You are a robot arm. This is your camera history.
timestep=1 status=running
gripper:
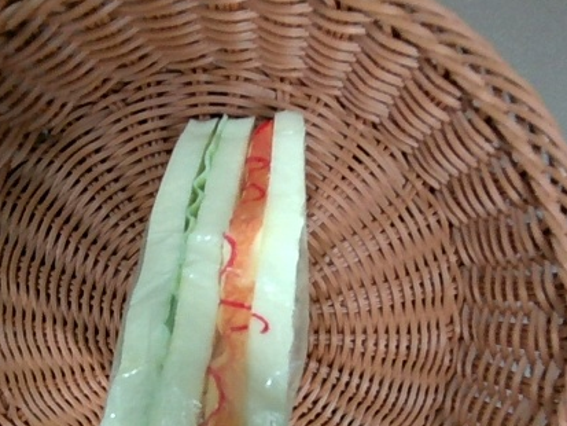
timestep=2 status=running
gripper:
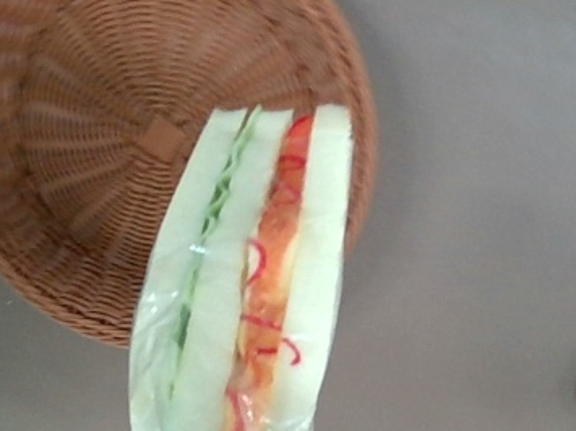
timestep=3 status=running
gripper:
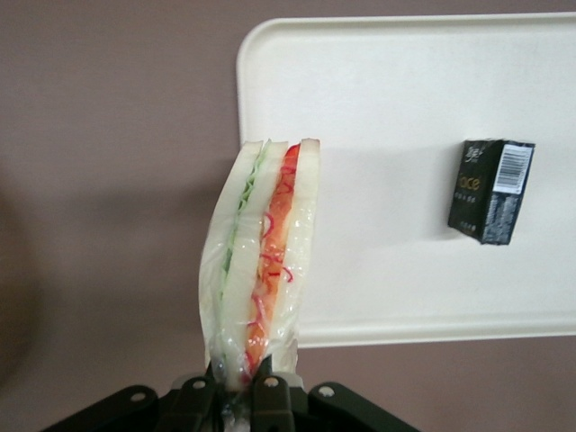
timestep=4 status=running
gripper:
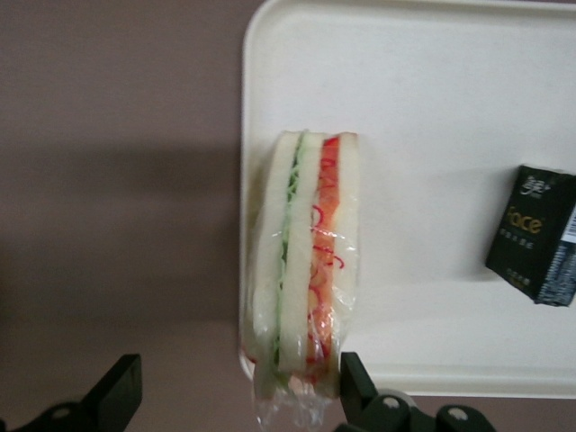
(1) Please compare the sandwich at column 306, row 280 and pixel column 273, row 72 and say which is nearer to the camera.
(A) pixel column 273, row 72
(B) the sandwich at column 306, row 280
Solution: (B) the sandwich at column 306, row 280
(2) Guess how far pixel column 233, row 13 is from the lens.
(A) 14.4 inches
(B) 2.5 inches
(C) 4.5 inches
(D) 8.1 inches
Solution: (D) 8.1 inches
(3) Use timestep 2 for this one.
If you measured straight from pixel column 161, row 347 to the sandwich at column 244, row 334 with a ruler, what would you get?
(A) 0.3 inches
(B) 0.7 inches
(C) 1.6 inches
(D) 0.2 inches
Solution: (B) 0.7 inches
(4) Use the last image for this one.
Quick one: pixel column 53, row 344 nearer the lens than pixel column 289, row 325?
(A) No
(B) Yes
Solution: (A) No
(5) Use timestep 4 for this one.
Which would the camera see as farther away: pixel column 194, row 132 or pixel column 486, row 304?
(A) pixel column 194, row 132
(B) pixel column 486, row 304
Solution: (B) pixel column 486, row 304
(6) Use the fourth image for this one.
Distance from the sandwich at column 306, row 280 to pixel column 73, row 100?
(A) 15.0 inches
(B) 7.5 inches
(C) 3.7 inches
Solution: (B) 7.5 inches
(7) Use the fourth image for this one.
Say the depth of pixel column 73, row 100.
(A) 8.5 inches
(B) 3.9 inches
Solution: (A) 8.5 inches
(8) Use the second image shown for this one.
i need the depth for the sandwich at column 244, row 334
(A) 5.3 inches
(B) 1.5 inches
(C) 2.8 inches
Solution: (A) 5.3 inches
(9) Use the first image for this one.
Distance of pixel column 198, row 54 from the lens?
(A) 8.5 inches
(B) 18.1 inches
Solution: (A) 8.5 inches
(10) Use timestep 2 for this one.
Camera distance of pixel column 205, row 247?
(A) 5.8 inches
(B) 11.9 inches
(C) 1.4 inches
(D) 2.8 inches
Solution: (A) 5.8 inches
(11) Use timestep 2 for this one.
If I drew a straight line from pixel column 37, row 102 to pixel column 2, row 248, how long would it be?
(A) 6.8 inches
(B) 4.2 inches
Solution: (B) 4.2 inches
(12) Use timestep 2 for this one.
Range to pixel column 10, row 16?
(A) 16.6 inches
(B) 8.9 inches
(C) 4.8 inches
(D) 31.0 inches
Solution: (A) 16.6 inches
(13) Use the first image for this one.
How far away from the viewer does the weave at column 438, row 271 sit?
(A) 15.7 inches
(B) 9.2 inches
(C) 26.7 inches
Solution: (B) 9.2 inches
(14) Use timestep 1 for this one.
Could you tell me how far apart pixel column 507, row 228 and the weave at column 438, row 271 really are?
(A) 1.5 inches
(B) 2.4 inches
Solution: (A) 1.5 inches
